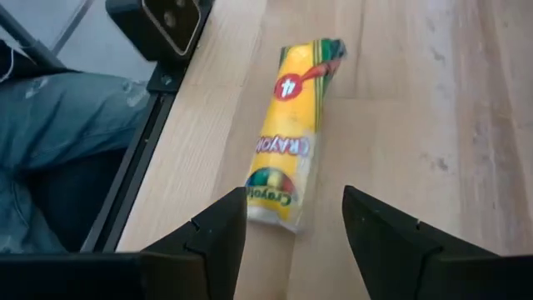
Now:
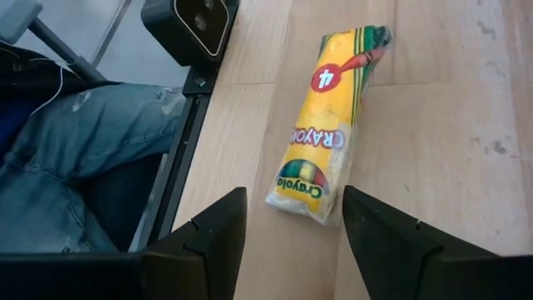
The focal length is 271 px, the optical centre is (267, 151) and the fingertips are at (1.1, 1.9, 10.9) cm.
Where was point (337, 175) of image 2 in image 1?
[304, 181]
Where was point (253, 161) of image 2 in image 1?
[215, 165]
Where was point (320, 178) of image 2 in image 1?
[288, 185]
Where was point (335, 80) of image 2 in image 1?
[297, 89]
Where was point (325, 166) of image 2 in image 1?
[292, 173]
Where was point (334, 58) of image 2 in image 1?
[295, 68]
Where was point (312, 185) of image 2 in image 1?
[281, 192]
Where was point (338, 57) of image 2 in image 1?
[299, 68]
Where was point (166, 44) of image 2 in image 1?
[132, 37]
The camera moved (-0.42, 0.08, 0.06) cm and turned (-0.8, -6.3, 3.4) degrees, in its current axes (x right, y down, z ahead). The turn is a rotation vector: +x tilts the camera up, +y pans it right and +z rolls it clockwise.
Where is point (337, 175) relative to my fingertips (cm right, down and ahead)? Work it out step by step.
Same point in image 1: (304, 181)
Lens distortion: small
Without the rotation = (304, 181) rotated by (0.8, 6.3, -3.4) degrees = (337, 175)
Disparity in x = 337 - 337 = 0 px, too small to triangulate
Estimated depth ≈ 10.9 cm
Right of the camera = (x - centre x) · depth / focal length = (337 - 267) · 10.9 / 271 = 2.8 cm
Down from the camera = (y - centre y) · depth / focal length = (175 - 151) · 10.9 / 271 = 1.0 cm
Offset = (right, down, depth) - fingertips = (2.8, 1.0, 10.9) - (1.1, 1.9, 10.9) = (1.7, -0.9, 0.0) cm
Between the fingers? yes
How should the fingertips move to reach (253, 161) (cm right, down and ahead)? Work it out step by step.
Same point in image 1: (215, 165)
Lens distortion: small
Without the rotation = (215, 165) rotated by (0.8, 6.3, -3.4) degrees = (246, 163)
Disparity in x = 246 - 253 = -7 px, too small to triangulate
Estimated depth ≈ 15.1 cm
Right of the camera = (x - centre x) · depth / focal length = (253 - 267) · 15.1 / 271 = -0.8 cm
Down from the camera = (y - centre y) · depth / focal length = (161 - 151) · 15.1 / 271 = 0.6 cm
Offset = (right, down, depth) - fingertips = (-0.8, 0.6, 15.1) - (1.1, 1.9, 10.9) = (-1.9, -1.3, 4.2) cm
Between the fingers? no
